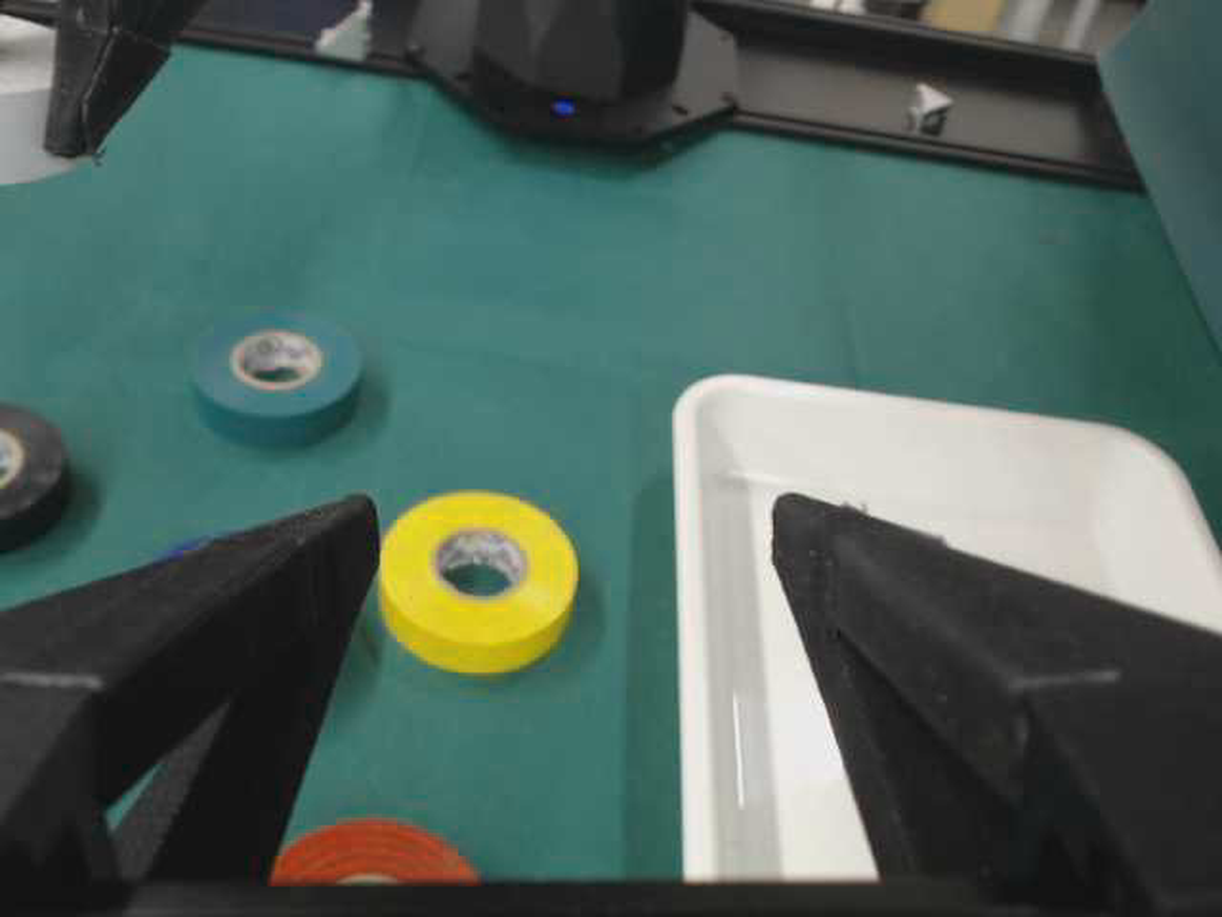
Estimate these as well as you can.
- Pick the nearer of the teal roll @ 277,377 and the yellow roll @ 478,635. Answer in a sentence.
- Weighing the teal roll @ 277,377 against the yellow roll @ 478,635 for camera distance, the nearer is the yellow roll.
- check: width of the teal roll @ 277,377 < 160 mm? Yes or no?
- yes
